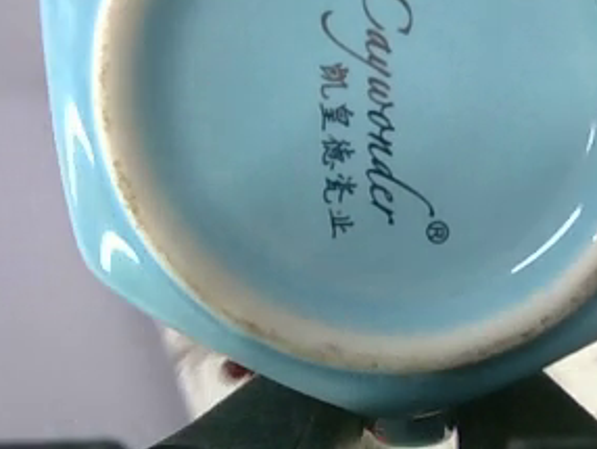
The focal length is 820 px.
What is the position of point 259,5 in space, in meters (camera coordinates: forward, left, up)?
(0.078, 0.004, 0.021)

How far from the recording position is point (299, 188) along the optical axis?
0.08 metres

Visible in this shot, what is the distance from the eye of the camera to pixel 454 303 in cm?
8.2

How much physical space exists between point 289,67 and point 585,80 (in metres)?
0.03

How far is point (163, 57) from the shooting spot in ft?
0.26

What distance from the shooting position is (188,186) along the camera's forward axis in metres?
0.08

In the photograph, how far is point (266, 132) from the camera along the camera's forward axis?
0.268ft

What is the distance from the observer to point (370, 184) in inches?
3.27

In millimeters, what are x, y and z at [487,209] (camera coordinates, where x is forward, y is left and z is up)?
(82, -19, 1)

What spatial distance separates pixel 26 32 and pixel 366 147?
90.7cm

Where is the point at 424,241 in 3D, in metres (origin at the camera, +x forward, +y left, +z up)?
(0.083, -0.013, -0.002)

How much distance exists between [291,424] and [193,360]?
818mm

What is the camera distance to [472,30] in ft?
0.26

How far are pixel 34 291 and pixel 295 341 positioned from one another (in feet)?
2.95

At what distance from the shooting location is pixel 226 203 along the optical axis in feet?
0.27

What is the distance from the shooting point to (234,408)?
9.2cm

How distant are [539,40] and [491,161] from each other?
13 mm
